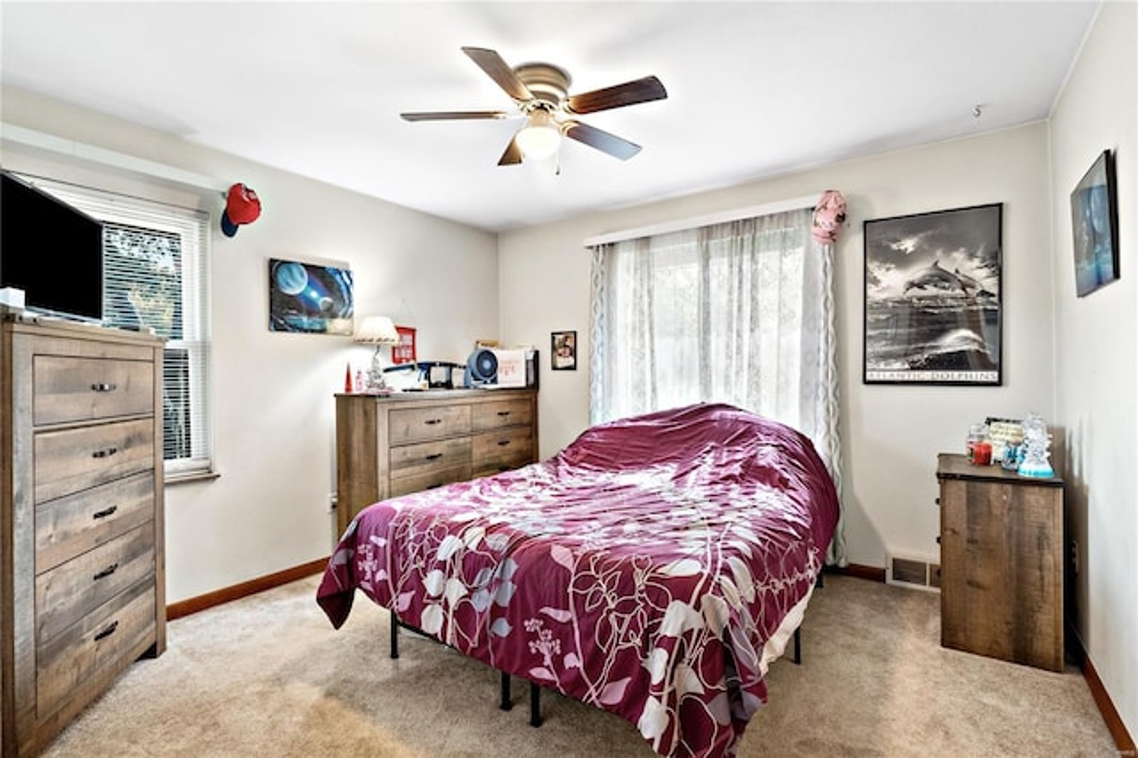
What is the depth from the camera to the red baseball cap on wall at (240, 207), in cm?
309.6
